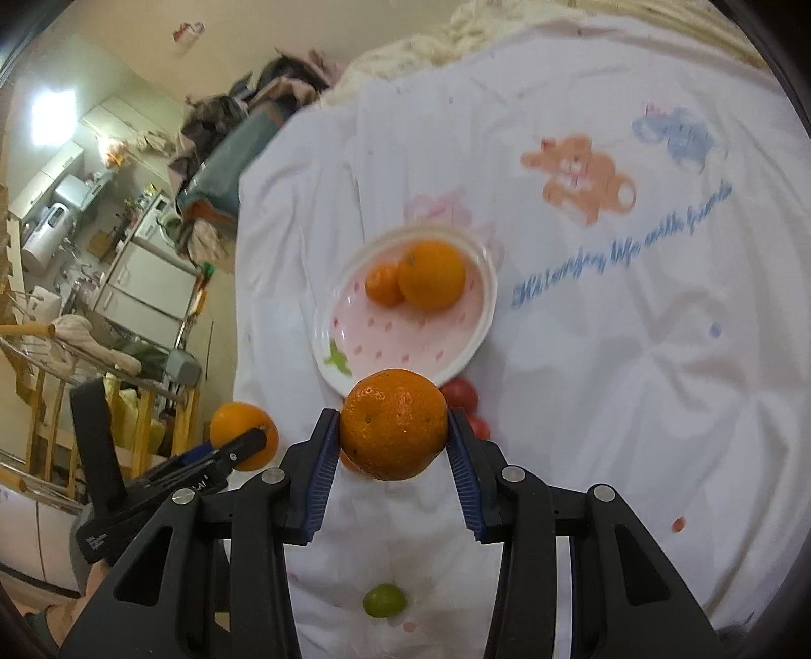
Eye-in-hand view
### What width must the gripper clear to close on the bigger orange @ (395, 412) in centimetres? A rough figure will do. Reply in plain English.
The bigger orange @ (395, 412) measures 4cm across.

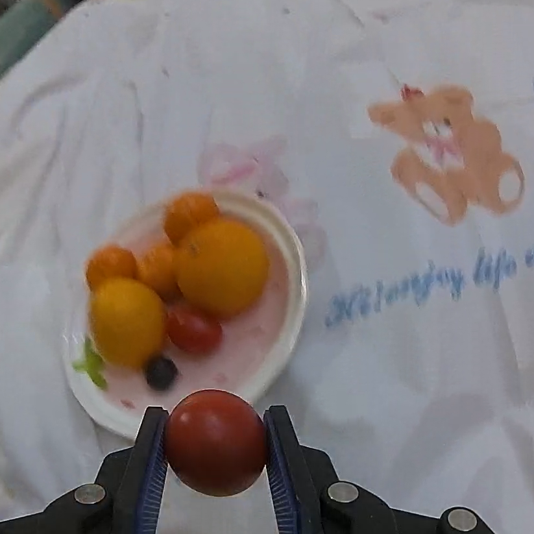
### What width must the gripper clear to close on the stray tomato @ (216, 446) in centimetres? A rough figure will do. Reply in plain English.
The stray tomato @ (216, 446) measures 3cm across.

